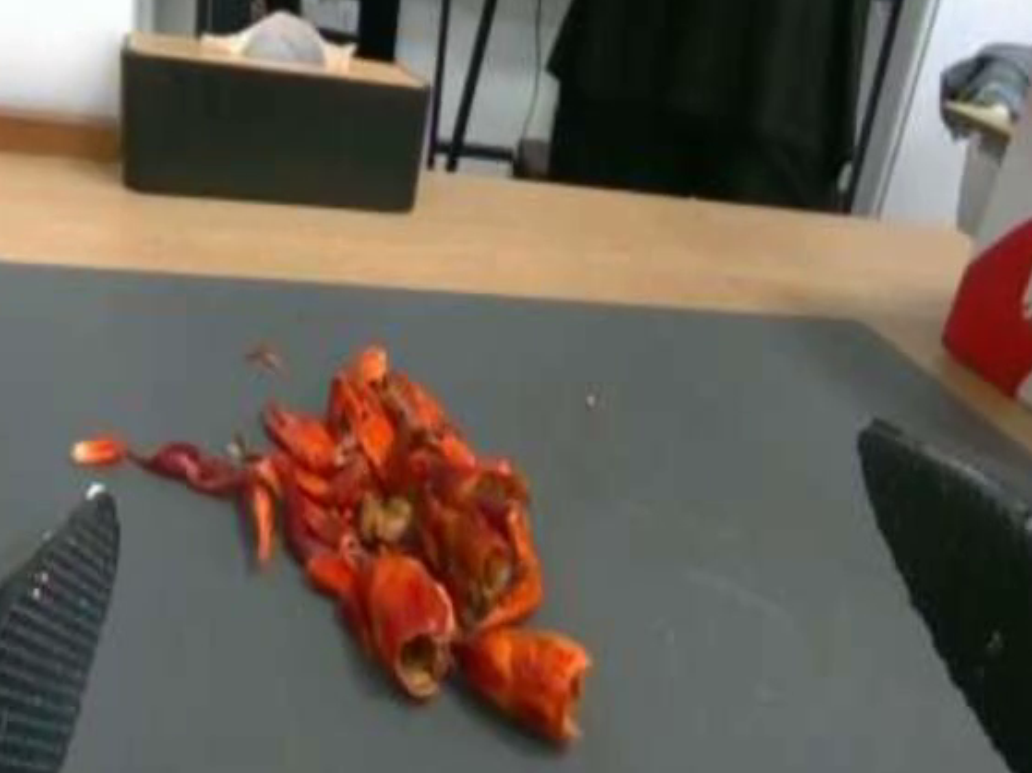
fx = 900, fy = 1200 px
How long does the box at (220,126) measure from end to end? 23cm.
How far does the box at (220,126) lie from the point of view of this shot? 66cm.
